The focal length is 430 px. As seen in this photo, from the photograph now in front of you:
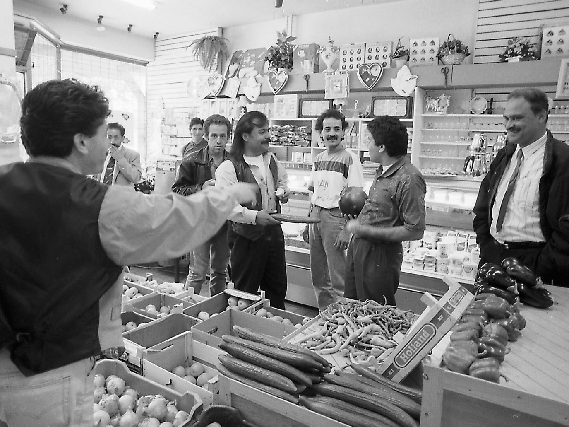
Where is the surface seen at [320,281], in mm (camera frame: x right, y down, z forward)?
(382, 716, 4547)

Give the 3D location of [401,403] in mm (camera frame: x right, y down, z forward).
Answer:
(429, 696, 1576)

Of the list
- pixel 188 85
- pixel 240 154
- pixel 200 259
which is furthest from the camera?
pixel 188 85

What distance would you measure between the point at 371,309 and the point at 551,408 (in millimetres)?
1466

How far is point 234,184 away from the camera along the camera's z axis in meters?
1.44

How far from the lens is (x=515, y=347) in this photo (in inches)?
55.5

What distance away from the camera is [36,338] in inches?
48.4

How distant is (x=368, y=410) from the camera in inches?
62.0

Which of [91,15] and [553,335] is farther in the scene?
[91,15]

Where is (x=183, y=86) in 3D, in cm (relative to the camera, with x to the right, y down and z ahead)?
(-235, -293, 987)

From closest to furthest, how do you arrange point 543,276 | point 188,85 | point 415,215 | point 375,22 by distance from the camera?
point 543,276 → point 415,215 → point 375,22 → point 188,85

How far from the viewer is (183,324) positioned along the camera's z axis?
294 centimetres

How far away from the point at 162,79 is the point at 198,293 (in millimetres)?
7113

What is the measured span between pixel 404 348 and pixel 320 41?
7418 mm

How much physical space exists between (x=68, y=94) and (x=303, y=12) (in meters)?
7.61

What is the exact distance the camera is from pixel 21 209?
1.17 metres

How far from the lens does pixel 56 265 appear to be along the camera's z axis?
1.21 meters

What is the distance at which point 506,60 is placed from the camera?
18.8 feet

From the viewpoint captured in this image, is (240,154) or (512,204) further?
(240,154)

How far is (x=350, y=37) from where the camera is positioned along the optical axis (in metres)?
7.72

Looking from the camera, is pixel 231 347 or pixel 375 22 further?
pixel 375 22

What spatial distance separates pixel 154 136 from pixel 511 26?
7.86 metres

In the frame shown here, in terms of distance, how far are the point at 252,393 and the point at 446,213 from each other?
13.8 ft
